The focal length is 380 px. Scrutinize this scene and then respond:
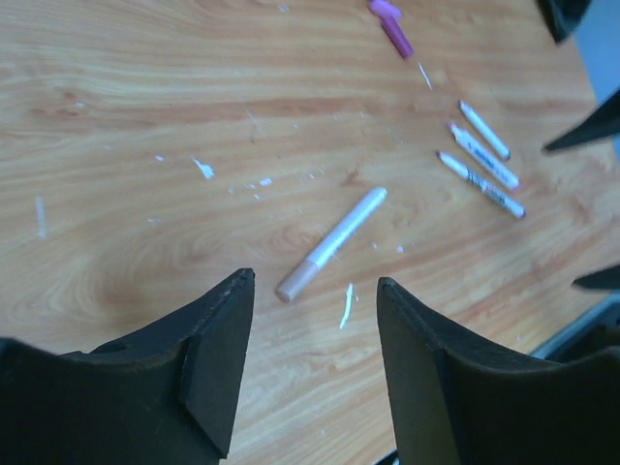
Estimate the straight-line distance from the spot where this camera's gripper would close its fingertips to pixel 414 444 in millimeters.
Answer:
71

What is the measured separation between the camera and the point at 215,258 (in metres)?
0.238

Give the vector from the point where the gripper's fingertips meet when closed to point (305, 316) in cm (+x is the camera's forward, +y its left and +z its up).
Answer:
(11.1, 0.6, -3.7)

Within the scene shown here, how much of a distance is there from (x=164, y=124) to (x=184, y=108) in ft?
0.060

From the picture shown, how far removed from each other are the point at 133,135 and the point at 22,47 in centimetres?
7.0

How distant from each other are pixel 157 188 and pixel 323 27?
0.204 metres

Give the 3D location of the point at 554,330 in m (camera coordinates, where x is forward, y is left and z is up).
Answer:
(0.401, -0.256, -0.102)

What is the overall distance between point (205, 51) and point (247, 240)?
0.136 m

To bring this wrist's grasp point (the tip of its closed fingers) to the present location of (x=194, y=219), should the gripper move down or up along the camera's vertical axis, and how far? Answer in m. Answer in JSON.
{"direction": "up", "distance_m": 0.029}

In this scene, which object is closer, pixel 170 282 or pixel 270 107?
pixel 170 282

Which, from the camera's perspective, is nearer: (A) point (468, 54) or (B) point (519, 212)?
(B) point (519, 212)

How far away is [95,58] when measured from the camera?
0.225 m

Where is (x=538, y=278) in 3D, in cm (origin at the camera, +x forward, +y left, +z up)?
(40.5, -24.0, -4.6)

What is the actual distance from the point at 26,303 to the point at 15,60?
0.132 meters

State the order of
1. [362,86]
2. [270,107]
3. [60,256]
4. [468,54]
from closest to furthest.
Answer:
1. [60,256]
2. [270,107]
3. [362,86]
4. [468,54]

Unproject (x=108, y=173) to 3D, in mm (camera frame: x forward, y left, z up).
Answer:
(216, 119, 36)

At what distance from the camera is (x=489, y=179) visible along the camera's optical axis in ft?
1.298

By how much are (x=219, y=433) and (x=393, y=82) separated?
0.334 meters

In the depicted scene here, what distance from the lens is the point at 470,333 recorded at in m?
0.090

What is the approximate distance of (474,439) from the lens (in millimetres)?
62

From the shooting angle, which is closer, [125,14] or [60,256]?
[60,256]

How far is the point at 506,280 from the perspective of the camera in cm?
37.6

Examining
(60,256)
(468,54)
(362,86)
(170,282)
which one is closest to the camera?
(60,256)

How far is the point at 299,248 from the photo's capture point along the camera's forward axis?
26.8 centimetres

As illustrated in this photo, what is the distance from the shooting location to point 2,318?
18.0 centimetres

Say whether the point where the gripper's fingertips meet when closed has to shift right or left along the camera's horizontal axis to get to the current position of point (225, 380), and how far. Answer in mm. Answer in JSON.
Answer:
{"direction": "left", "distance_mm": 25}

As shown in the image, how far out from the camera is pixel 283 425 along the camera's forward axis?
23.7cm
